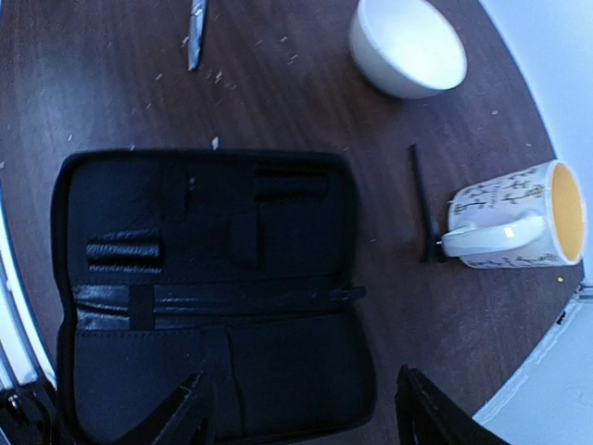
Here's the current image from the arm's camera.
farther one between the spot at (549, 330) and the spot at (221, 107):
the spot at (549, 330)
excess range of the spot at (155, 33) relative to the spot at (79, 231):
4.5 cm
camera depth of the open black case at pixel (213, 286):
20.6 cm
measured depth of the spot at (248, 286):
21.5 cm
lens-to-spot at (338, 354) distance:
21.5 cm
